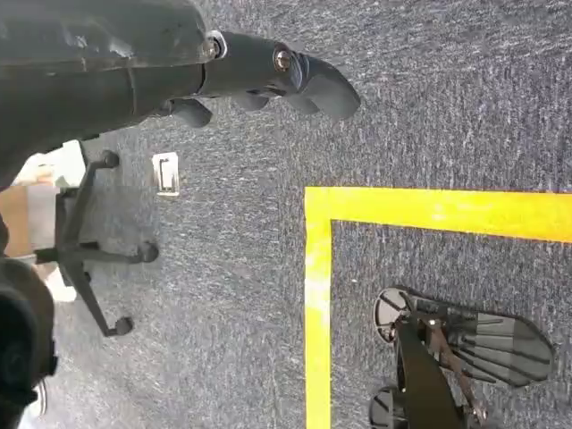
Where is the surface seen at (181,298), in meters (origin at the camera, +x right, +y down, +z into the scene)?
(-0.293, 0.237, 1.053)

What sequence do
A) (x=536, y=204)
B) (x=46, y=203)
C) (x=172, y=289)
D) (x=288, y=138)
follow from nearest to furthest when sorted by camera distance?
(x=536, y=204)
(x=288, y=138)
(x=172, y=289)
(x=46, y=203)

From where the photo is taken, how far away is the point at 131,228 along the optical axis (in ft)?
3.947

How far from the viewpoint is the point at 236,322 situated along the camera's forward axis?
35.89 inches

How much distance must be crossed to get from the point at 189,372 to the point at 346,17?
3.166 ft

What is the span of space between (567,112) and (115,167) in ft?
3.841

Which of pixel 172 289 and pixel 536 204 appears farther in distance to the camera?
pixel 172 289

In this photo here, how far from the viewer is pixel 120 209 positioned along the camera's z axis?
1.239m

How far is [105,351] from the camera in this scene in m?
1.422

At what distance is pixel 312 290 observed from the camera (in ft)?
2.477

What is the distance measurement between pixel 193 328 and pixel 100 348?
674mm

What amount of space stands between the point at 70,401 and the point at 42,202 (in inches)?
37.78

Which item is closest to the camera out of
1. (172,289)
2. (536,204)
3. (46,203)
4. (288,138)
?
(536,204)

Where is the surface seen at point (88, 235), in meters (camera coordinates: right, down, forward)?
(-0.757, 0.081, 1.412)

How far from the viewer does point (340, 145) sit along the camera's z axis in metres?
0.680

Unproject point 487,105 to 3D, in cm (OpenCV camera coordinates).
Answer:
(26.9, -14.7, 53.0)

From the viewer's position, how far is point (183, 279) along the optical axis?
1.040 m

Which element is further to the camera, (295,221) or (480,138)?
(295,221)

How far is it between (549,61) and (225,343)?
0.834m

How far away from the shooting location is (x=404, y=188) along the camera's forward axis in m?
0.614

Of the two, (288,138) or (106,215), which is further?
(106,215)

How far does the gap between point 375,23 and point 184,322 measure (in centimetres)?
86.5

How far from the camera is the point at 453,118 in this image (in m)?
0.559
